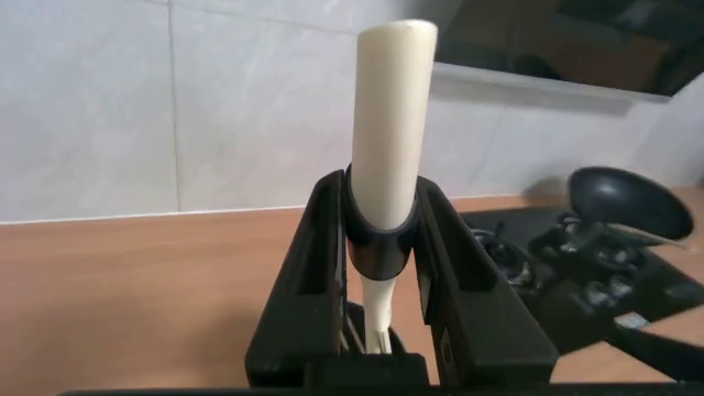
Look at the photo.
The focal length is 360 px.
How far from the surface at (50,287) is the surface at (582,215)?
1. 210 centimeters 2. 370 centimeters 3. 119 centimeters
3

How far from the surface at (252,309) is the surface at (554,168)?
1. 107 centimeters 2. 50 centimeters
1

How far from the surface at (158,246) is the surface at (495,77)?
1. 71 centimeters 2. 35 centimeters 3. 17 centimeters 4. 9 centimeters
1

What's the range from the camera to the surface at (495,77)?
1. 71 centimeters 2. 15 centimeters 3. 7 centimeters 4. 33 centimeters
1

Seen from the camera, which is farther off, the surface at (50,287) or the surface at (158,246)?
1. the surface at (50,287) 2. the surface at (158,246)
2

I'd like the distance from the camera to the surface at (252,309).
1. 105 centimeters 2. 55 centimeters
2

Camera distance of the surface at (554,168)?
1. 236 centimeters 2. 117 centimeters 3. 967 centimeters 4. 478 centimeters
2

